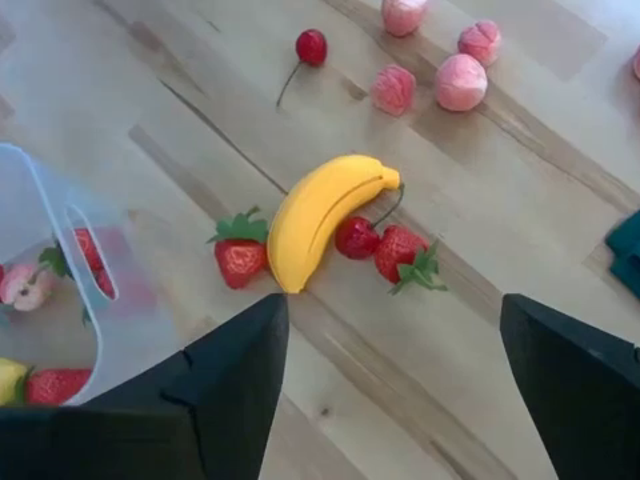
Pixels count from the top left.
Q1. Would a leftward swipe starting at the red strawberry at (x=55, y=384), as seen by the camera, head toward the banana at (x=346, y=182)?
A1. no

Q2. Of the banana and the red strawberry at (x=55, y=384), how many sit further left in the photo than the red strawberry at (x=55, y=384): none or one?
A2. none

Q3. A horizontal line sweeps down the photo from the top edge. Which of the banana or the red strawberry at (x=55, y=384) does it touch first?
A3. the banana

